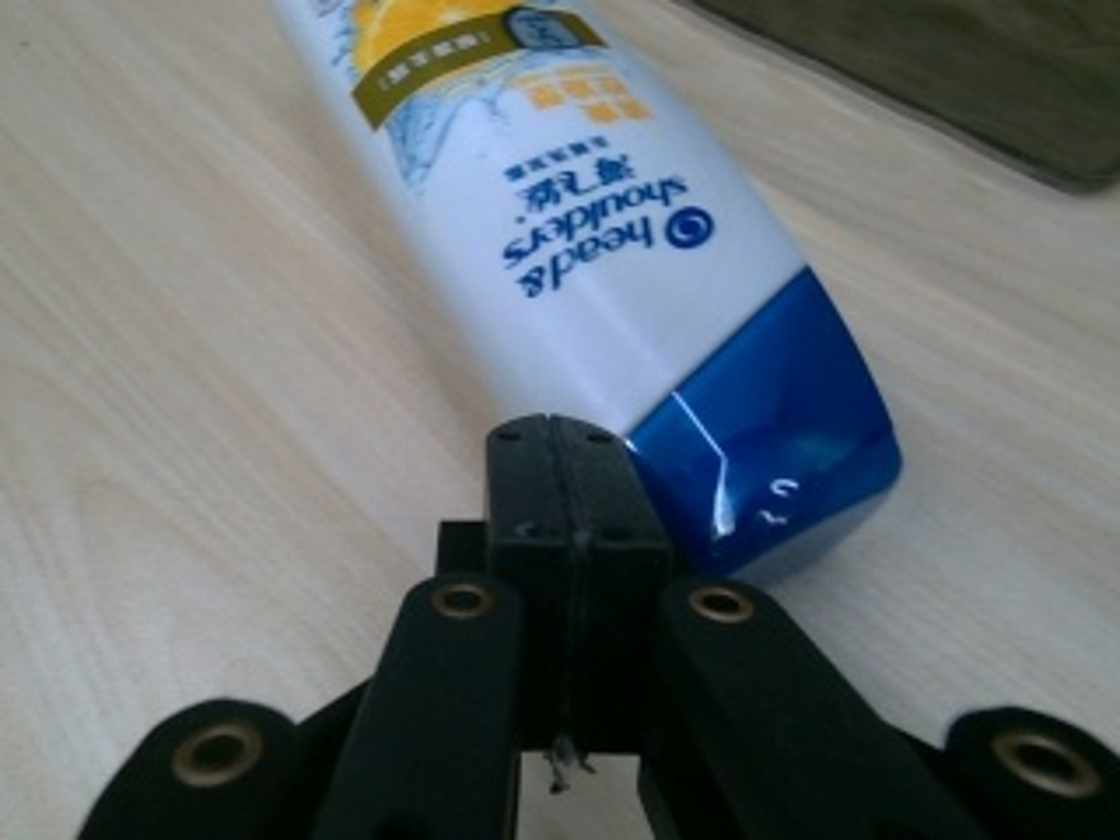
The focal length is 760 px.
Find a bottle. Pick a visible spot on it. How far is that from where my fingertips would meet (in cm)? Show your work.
Where the fingertips would meet: pixel (531, 464), depth ≈ 11.2 cm
Bottle: pixel (635, 299), depth ≈ 11.7 cm
Ahead = object depth - fingertip depth = 11.7 - 11.2 = 0.5 cm
Right of the fingertips ≈ 1.6 cm
Down from the fingertips ≈ -2.5 cm
Total distance = √(ahead² + right² + down²) = √(0.5² + 1.6² + (-2.5)²) = 3.0 cm
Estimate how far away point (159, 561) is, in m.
0.141
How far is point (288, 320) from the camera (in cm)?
16.3
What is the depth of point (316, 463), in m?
0.146
